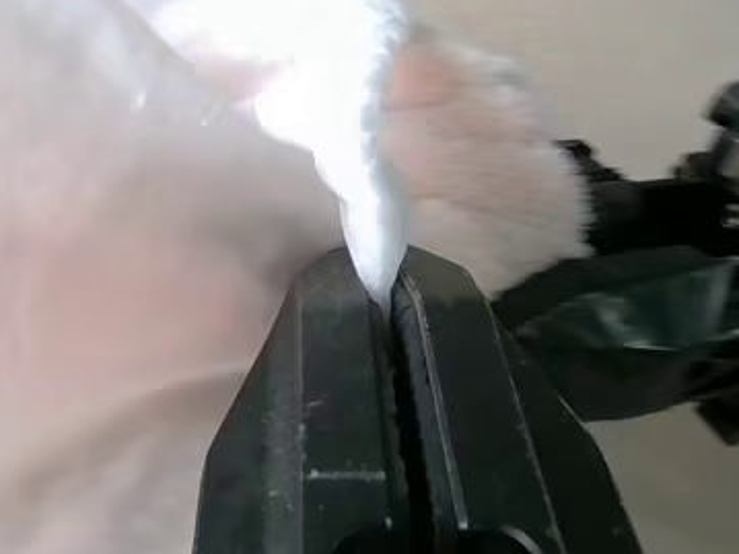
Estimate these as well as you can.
point x=60, y=511 observed depth: 0.09 metres.
point x=381, y=464 observed depth: 0.06 metres.
point x=641, y=316 distance to camera: 0.13 metres.
point x=262, y=36 camera distance: 0.10 metres.
depth at point x=449, y=503: 0.06 metres.
depth of point x=416, y=447: 0.06 metres.
estimated depth of point x=480, y=169: 0.12 metres.
